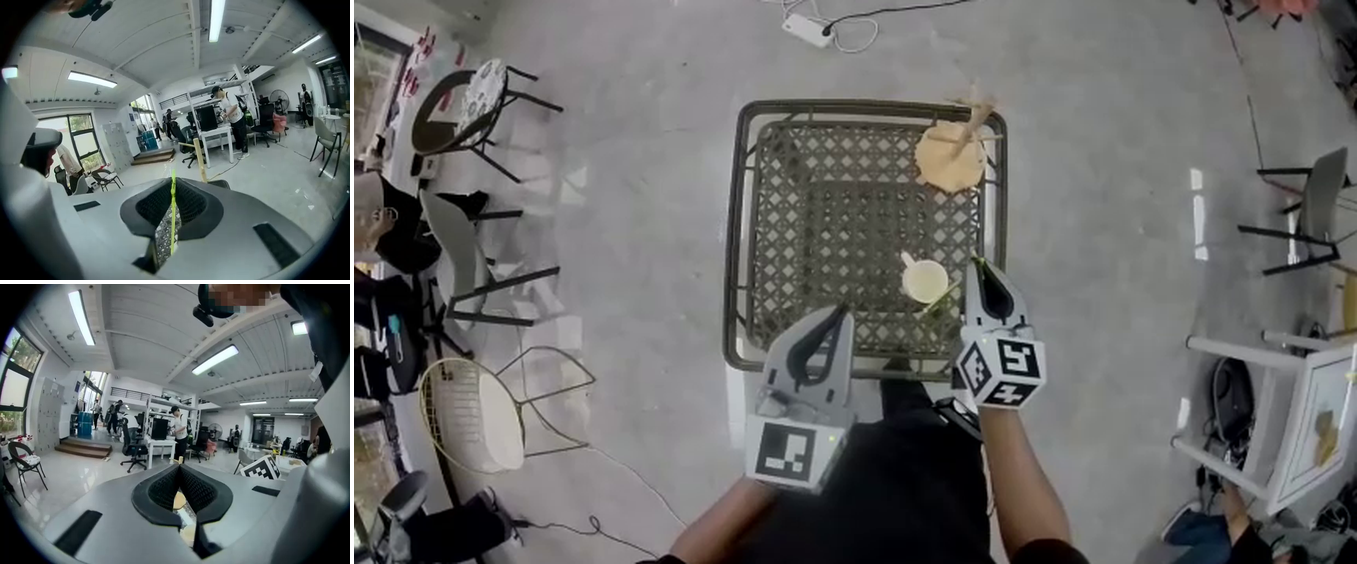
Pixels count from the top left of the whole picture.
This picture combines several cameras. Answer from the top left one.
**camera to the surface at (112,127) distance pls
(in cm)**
Roughly 252.8 centimetres.

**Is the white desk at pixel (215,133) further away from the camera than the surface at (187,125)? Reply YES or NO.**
NO

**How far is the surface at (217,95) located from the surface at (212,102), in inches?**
~19.6 inches

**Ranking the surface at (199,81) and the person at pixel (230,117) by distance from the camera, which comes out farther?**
The more distant is the surface at (199,81).

